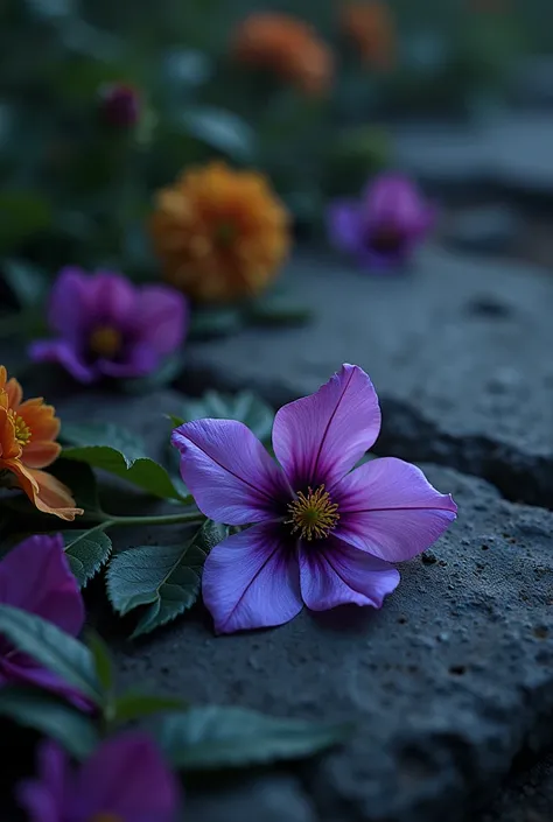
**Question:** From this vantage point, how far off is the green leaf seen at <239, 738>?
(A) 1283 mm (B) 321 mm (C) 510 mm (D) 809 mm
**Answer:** B

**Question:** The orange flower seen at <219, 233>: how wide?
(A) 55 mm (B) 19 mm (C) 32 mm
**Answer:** A

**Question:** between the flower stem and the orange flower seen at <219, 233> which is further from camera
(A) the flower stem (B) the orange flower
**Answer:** B

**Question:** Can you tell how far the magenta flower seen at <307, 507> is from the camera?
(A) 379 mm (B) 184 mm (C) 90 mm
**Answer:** A

